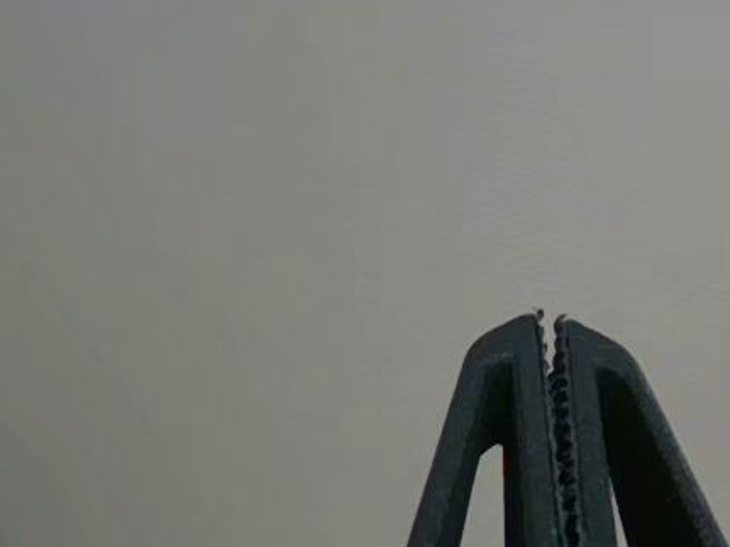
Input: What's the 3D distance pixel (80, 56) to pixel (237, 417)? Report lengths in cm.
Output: 19.3 centimetres
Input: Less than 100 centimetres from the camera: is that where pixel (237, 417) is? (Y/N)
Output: Y
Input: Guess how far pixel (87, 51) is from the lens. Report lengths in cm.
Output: 48.0 centimetres
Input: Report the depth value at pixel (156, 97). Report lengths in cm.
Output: 48.5 centimetres
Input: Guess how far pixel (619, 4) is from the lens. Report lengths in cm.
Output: 43.6 centimetres
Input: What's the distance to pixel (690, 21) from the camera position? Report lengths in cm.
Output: 43.5 centimetres
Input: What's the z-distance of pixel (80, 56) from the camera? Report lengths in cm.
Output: 48.2 centimetres
